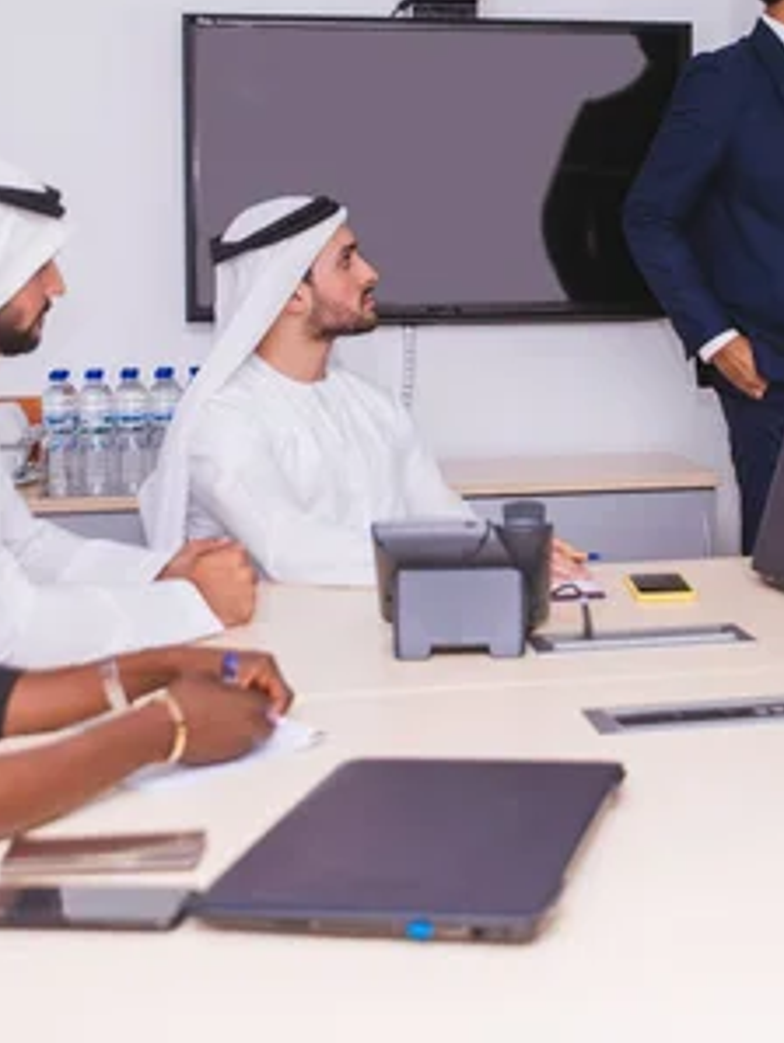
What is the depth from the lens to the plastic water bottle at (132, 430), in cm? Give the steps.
Edges: (130, 365), (130, 495)
True size across the line of sight ~ 30.4 cm
Apparent size = 495 - 365 = 130 px
Focal length ~ 1800 px
Depth = focal length * true size / apparent size = 1800 * 30.4 / 130 = 420.9 cm
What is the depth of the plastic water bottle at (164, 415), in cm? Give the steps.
Edges: (176, 371), (151, 465)
True size across the line of sight ~ 23.2 cm
Apparent size = sqrt((176 - 151)**2 + (465 - 371)**2) = 97 px
Depth = focal length * true size / apparent size = 1800 * 23.2 / 97 = 430.5 cm
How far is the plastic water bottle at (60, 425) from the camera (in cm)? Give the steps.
Edges: (60, 368), (60, 497)
True size across the line of sight ~ 29.9 cm
Apparent size = 497 - 368 = 129 px
Depth = focal length * true size / apparent size = 1800 * 29.9 / 129 = 417.2 cm
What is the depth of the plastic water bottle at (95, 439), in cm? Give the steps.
Edges: (95, 367), (95, 495)
True size across the line of sight ~ 29.9 cm
Apparent size = 495 - 367 = 128 px
Depth = focal length * true size / apparent size = 1800 * 29.9 / 128 = 420.5 cm
